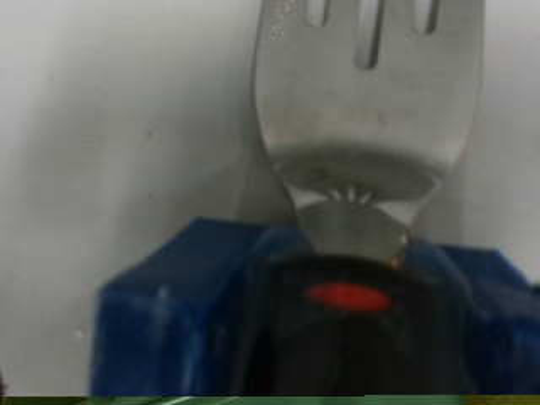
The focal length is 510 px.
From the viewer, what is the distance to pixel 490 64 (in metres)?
0.101

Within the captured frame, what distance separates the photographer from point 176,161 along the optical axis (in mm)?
102

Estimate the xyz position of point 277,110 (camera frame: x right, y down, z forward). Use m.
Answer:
(0.000, -0.017, 0.096)

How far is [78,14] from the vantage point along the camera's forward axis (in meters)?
0.109

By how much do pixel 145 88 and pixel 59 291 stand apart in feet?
0.142

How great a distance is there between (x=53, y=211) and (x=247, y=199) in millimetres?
39

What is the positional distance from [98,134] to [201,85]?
0.075 feet

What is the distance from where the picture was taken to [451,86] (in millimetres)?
95

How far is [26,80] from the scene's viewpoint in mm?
108

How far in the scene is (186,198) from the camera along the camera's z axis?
10.0cm

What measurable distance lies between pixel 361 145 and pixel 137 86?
0.156 feet

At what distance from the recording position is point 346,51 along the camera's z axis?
0.097 m

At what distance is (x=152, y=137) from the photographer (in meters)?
0.103

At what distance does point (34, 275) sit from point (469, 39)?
0.094m

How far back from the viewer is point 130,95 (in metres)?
0.105

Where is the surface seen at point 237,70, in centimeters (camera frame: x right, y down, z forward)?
(-0.8, -2.7, 10.4)

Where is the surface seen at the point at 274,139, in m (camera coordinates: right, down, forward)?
(-0.001, -0.011, 0.095)
